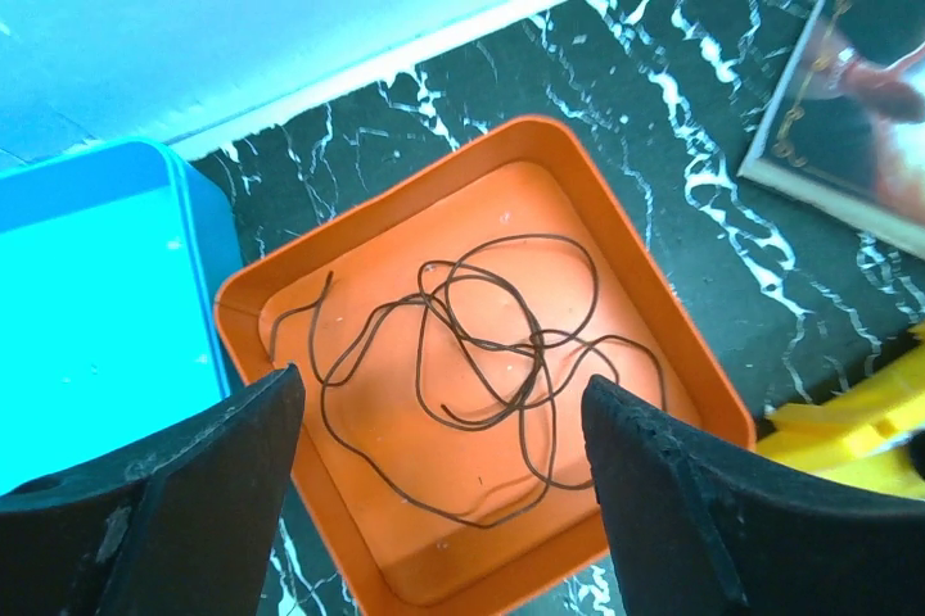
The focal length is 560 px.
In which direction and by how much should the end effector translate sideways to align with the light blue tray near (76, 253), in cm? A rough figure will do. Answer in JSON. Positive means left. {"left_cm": 21}
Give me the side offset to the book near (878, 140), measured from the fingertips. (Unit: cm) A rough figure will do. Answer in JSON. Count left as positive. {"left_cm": -23}
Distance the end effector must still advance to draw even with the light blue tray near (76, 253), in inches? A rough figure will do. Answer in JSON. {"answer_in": 6}
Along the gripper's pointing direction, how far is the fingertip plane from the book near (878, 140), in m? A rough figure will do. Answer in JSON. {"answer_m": 0.17}
